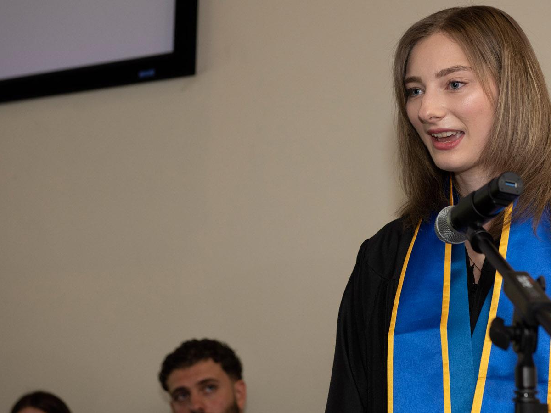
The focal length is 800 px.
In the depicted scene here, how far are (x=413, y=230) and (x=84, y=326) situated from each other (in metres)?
1.99

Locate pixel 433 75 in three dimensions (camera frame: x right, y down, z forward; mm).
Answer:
(373, -309, 1882)

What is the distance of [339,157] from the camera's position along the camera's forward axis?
3195mm

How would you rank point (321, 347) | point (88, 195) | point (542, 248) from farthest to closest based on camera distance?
point (88, 195) > point (321, 347) > point (542, 248)

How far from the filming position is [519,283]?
1.07 metres

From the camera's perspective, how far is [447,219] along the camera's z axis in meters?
1.34

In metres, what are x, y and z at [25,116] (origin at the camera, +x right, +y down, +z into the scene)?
(-1.22, -0.44, 3.93)

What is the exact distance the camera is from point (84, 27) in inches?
151

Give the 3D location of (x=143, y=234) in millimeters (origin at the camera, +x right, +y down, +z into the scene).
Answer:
(-583, 125, 3566)

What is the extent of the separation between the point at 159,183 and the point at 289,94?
2.36 ft

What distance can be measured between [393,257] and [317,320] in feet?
3.55

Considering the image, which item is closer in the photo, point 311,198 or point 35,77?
point 311,198

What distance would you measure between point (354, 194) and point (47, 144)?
1.59 metres

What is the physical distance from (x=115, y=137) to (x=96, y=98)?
0.23 meters

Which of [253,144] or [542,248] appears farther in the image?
[253,144]

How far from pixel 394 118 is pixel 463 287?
1.29m

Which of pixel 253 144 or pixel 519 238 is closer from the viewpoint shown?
pixel 519 238

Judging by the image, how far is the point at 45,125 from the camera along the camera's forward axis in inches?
152

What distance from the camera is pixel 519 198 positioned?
1866 mm

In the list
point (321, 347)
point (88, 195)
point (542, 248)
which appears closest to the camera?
point (542, 248)

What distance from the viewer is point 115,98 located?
12.2ft

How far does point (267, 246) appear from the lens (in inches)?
130

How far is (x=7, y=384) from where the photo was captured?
12.3ft
